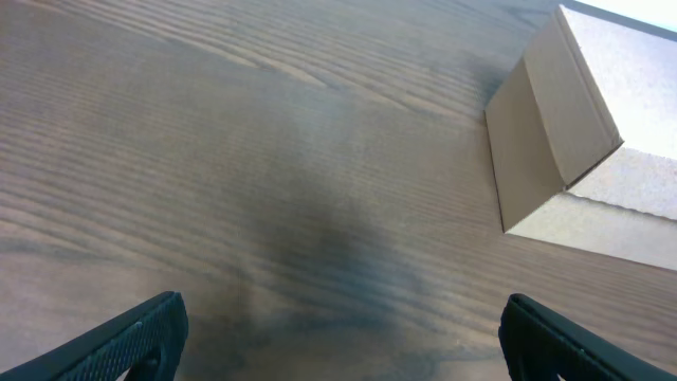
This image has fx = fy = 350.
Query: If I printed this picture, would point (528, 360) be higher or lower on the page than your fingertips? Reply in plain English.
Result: Point (528, 360) is lower in the picture.
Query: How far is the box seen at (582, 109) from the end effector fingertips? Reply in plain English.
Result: 18.6 centimeters, roughly.
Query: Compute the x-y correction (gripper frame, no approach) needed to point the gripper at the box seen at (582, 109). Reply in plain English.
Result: It's 13.7 centimeters to the right and 2.9 centimeters up in the gripper's frame.
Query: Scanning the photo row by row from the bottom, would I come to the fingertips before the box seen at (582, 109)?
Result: Yes.
